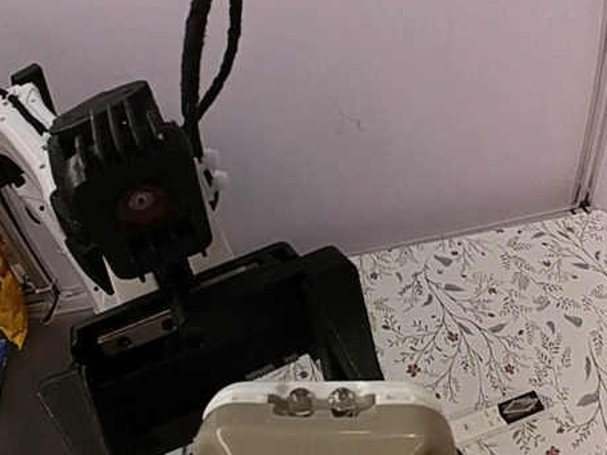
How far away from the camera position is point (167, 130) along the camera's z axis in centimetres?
11.5

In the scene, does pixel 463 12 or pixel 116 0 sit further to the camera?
pixel 463 12

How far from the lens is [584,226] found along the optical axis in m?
0.70

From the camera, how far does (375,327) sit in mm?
616

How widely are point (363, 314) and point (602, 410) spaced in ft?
1.61

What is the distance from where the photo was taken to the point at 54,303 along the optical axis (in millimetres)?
736

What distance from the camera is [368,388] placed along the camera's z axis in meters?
0.08

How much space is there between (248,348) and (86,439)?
7.4 centimetres

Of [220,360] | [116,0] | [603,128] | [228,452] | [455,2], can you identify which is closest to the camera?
[228,452]

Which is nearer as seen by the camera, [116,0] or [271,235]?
[116,0]

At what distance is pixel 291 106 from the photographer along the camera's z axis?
62.9 cm

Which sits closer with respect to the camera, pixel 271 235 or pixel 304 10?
pixel 304 10

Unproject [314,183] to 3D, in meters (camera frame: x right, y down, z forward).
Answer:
(0.017, -0.068, 0.708)

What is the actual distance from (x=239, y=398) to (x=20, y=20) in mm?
625

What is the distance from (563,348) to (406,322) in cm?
22.5

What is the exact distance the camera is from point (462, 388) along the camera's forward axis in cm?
51.6

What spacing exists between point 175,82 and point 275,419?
0.58 metres

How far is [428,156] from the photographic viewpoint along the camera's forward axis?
0.70 m

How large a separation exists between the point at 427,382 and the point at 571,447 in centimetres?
20.1

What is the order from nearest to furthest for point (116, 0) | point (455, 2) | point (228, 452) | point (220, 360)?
point (228, 452)
point (220, 360)
point (116, 0)
point (455, 2)

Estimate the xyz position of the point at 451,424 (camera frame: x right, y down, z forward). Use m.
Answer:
(0.164, 0.220, 0.457)

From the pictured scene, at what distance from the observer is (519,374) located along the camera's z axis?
514 mm

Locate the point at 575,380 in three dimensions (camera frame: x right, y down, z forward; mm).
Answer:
(346, 195, 486)
